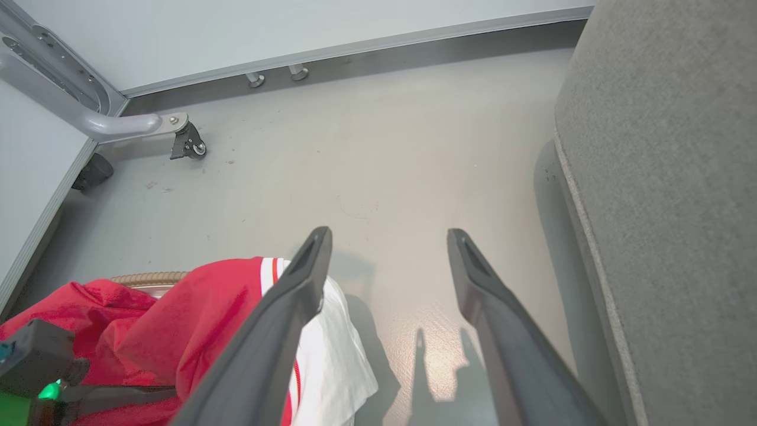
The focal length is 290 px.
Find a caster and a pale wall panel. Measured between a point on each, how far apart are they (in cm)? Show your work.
Caster: pixel (188, 142), depth ≈ 52.1 cm
Pale wall panel: pixel (295, 29), depth ≈ 48.2 cm
Offset across the image ≈ 27.4 cm
Depth offset = 52.1 − 48.2 = 3.9 cm
Distance = √(offset across the image² + depth offset²) = √(27.4² + 3.9²) = 27.7 cm
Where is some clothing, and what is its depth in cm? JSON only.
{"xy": [195, 320], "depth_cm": 22.8}
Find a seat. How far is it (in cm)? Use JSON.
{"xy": [668, 178], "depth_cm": 14.6}
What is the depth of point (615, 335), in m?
0.199
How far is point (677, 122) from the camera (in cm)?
13.8
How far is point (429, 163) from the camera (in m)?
0.446
